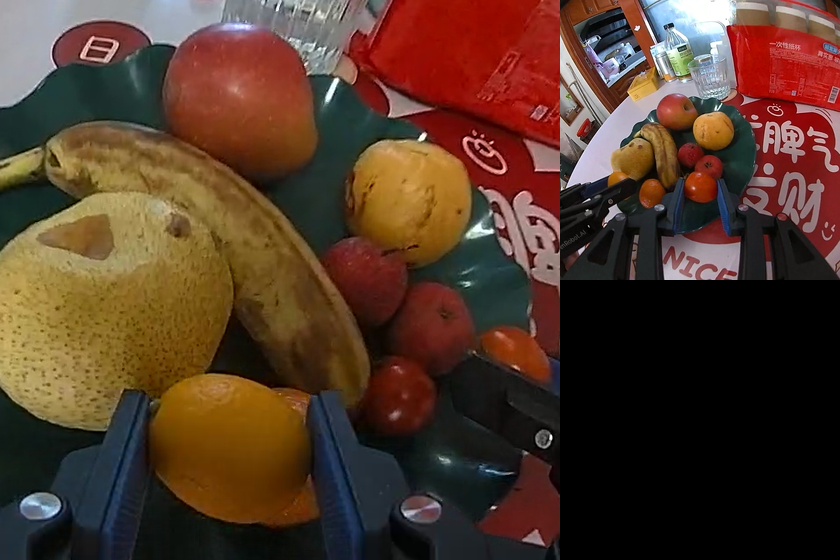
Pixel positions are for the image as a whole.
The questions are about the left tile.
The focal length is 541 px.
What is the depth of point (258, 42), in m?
0.194
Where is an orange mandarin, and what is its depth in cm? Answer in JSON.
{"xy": [229, 445], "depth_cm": 10.3}
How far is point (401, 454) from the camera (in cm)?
17.4
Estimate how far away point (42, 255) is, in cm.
12.9
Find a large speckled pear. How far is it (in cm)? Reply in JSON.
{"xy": [101, 309], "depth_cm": 12.4}
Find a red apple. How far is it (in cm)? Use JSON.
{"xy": [239, 97], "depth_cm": 18.8}
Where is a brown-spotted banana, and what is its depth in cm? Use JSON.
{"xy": [266, 251], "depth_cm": 17.1}
